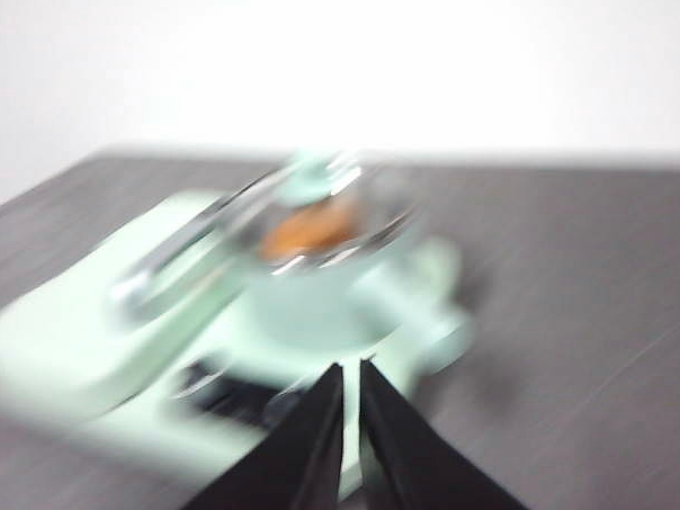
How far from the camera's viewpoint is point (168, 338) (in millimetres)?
403

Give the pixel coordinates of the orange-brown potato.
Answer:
(309, 227)

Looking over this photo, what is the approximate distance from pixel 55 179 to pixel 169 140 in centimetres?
21.7

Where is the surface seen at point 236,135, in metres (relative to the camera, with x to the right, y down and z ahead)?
(-0.188, -0.219, 0.936)

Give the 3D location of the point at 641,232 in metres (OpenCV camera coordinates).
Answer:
(0.324, -0.024, 0.544)

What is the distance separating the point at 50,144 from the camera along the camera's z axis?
114.5cm

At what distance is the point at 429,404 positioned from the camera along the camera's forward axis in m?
0.403

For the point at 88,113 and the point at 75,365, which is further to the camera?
the point at 88,113

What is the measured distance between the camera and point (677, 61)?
0.599 m

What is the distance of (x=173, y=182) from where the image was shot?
2.828 feet

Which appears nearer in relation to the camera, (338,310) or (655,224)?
(338,310)

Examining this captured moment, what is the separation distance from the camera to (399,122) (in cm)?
79.3

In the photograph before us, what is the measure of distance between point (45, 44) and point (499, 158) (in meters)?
0.876

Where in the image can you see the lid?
[319,208]

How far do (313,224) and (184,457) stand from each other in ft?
0.625

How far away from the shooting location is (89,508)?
0.376 meters

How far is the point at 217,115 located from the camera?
0.928 m

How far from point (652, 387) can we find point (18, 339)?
49.9 centimetres

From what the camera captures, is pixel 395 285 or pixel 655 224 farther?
pixel 655 224

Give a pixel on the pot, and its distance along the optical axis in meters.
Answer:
(319, 294), 0.357 meters
